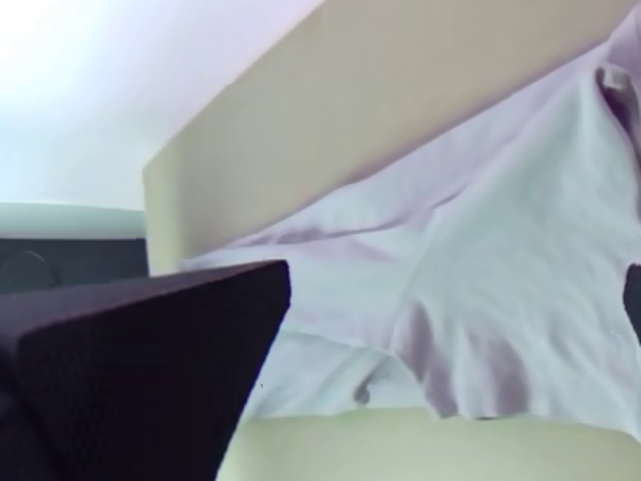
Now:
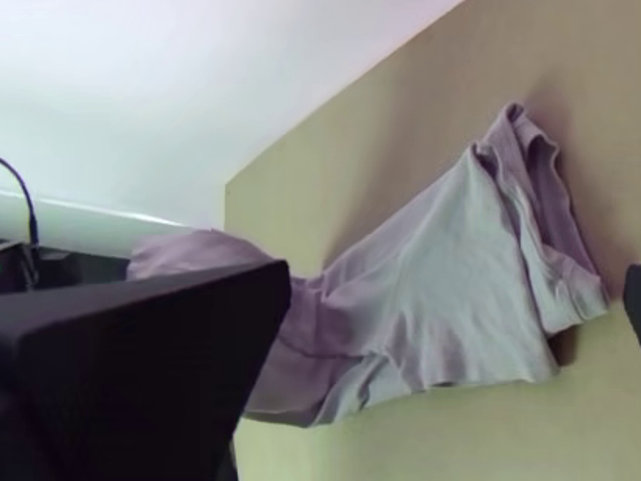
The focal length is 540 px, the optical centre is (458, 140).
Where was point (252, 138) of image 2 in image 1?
[152, 125]
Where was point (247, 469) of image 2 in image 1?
hidden
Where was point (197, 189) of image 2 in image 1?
[116, 173]
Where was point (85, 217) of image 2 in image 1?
[12, 208]
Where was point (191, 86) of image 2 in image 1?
[76, 84]
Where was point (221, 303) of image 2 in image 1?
on the gripper
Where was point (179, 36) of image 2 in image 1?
[49, 39]
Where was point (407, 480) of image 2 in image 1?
out of view
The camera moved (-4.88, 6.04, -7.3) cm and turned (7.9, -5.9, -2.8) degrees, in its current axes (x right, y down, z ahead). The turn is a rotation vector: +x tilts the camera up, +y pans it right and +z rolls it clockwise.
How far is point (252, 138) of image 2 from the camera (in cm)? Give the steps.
Match in image 1: (152, 125)
Lens distortion: too large to triangulate
Depth ≈ 81.6 cm
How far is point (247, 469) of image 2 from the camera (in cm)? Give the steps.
Match in image 1: hidden, so can't triangulate
Depth ≈ 73.1 cm
